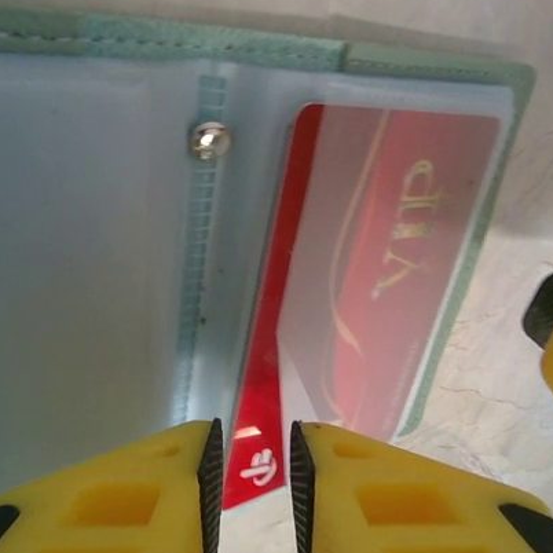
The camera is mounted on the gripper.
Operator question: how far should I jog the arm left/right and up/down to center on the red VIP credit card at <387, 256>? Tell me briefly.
Go 2.6 cm right and 2.3 cm up.
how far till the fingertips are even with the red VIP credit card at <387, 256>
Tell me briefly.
2.8 cm or so.
